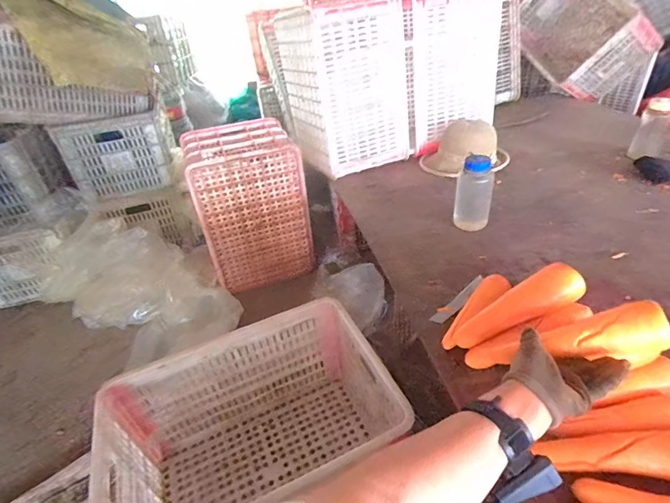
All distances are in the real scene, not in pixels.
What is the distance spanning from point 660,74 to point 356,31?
6.723 feet

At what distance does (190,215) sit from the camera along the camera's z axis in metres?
1.540

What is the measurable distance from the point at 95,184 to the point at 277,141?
0.712 metres

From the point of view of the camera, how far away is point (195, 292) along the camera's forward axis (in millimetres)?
1274

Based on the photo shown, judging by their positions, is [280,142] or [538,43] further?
[538,43]

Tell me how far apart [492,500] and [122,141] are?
4.900 ft

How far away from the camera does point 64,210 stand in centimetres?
131.3

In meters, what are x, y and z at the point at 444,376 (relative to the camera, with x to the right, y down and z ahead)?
(0.173, 0.198, 0.612)

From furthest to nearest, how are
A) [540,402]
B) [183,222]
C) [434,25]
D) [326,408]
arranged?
[183,222] > [434,25] > [326,408] > [540,402]

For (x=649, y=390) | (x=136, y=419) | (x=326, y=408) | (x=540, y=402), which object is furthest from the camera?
(x=326, y=408)

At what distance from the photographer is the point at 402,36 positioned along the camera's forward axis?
3.758ft

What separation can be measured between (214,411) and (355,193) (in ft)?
2.267

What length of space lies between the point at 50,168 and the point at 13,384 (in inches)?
26.37

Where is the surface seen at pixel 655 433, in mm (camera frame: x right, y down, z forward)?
(392, 222, 473)

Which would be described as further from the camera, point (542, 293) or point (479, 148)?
point (479, 148)

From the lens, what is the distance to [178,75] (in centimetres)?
168.6

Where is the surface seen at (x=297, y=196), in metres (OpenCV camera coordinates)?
(-0.121, -0.175, 1.233)

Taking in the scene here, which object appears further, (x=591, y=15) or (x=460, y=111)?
(x=591, y=15)

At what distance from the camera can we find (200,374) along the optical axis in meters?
0.840

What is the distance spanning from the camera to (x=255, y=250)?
50.84 inches

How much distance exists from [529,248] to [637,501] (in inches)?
19.85

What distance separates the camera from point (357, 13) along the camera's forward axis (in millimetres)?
1060

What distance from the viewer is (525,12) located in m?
1.738
